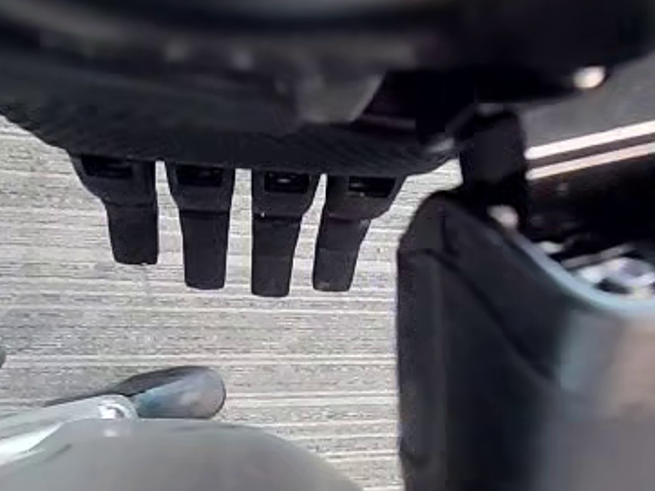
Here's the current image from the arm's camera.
- camera depth of pixel (132,171): 4.5 in
- pixel (505,390) vs pixel (190,198) nearer: pixel (505,390)
- depth reading for pixel (131,173): 4.5 in
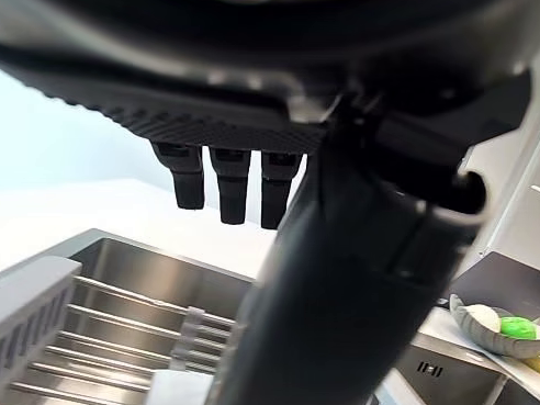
- camera depth of pixel (346,48): 2.0 in
- pixel (66,352) vs pixel (342,314) nearer: pixel (342,314)
- depth reading for pixel (402,270): 2.2 in
